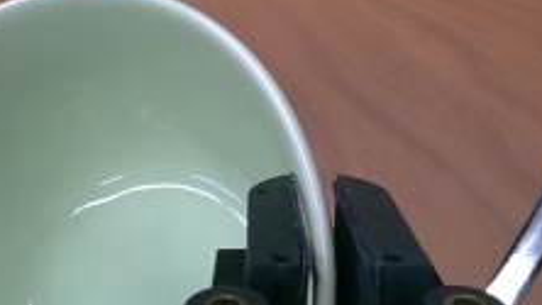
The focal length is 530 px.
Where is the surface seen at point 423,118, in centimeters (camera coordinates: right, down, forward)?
(4.3, -0.9, 15.0)

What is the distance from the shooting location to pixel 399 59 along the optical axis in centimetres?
16.1

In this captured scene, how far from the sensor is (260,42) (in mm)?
180

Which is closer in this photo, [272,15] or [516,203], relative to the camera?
[516,203]

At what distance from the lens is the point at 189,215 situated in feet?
0.53

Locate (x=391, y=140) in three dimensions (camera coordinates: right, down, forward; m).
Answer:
(0.034, -0.003, 0.150)

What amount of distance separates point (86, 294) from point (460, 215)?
0.369 feet

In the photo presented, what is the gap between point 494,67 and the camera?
150 millimetres

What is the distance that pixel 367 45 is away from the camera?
0.17 m

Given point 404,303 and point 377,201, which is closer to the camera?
point 404,303

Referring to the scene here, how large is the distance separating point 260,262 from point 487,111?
0.10 metres

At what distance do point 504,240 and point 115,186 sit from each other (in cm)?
11.3

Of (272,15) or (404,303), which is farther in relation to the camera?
(272,15)

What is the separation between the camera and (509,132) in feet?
0.46

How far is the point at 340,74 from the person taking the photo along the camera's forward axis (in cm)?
16.5

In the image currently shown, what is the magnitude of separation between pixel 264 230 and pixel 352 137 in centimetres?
7.8

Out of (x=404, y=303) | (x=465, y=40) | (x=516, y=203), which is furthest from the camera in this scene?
(x=465, y=40)

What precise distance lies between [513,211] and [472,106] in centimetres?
3.2

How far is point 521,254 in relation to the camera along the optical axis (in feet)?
0.42

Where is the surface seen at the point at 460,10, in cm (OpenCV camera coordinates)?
(5.6, -4.2, 16.1)

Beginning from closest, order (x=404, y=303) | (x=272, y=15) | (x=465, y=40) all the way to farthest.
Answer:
(x=404, y=303) → (x=465, y=40) → (x=272, y=15)

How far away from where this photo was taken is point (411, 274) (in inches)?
2.88
